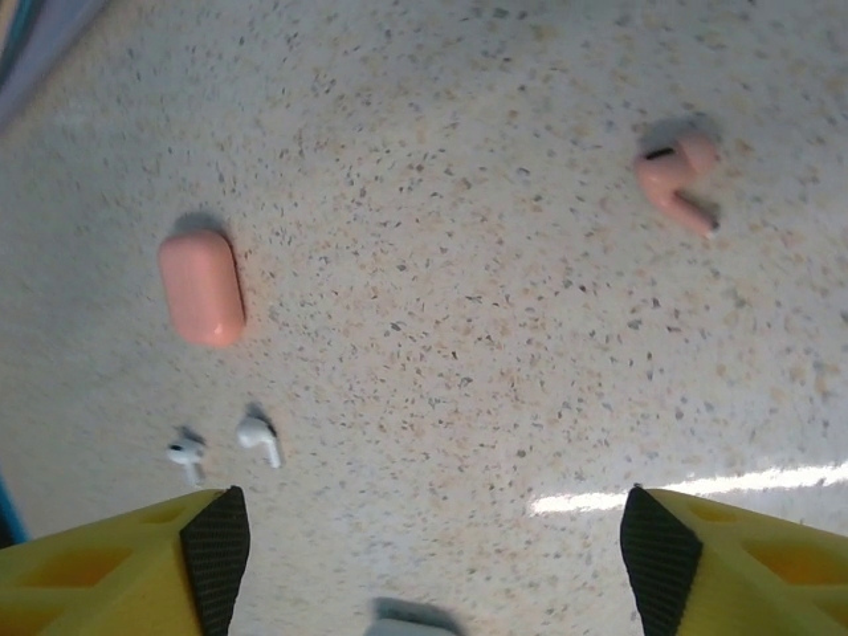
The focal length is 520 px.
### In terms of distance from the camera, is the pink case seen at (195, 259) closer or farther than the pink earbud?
farther

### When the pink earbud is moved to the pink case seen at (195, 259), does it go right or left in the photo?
left

